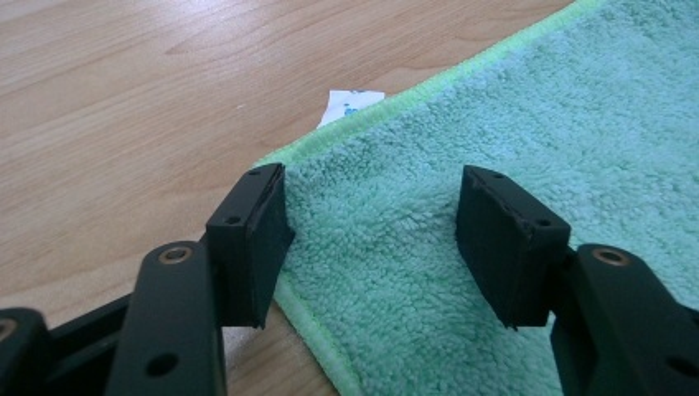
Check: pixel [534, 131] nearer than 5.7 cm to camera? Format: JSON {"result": false}
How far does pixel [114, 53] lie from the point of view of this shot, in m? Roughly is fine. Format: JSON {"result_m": 0.13}
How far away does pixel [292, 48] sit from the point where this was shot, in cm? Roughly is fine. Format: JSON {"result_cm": 14}
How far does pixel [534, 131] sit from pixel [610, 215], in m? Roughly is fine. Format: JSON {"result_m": 0.03}
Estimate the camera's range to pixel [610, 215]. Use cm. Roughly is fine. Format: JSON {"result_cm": 10}
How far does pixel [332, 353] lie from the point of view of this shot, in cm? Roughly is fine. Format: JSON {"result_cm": 8}
